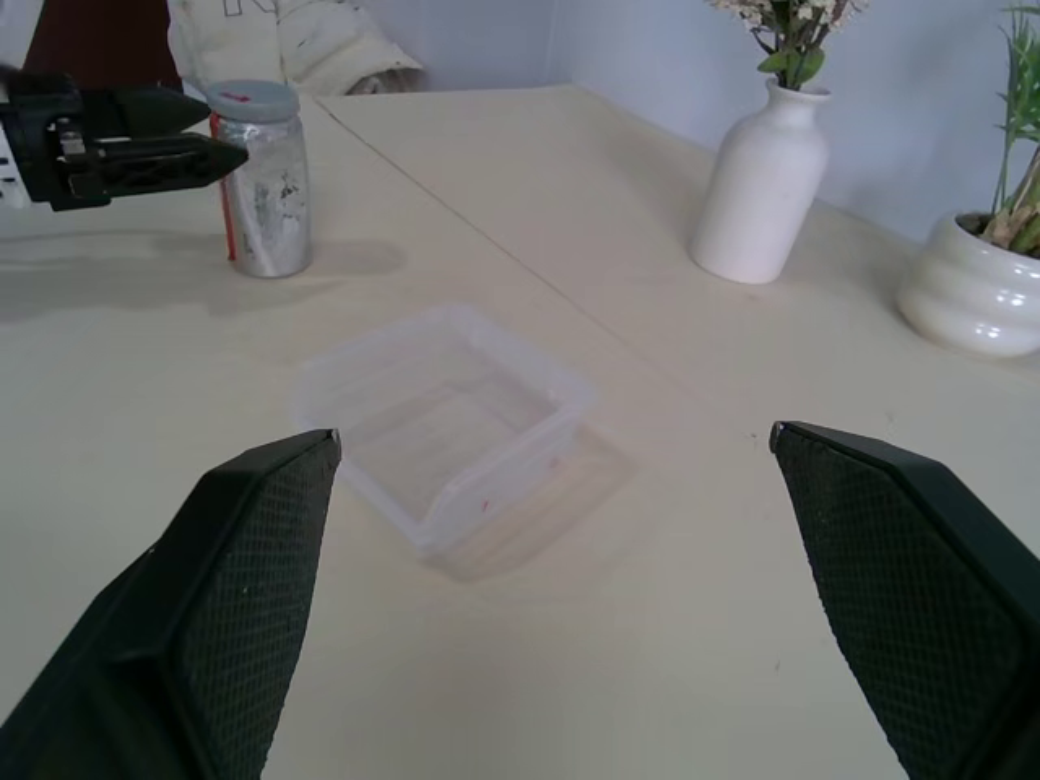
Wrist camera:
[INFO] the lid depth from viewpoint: 343 mm
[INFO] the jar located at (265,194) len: 113 mm
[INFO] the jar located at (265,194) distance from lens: 372 mm
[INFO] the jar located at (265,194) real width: 50 mm
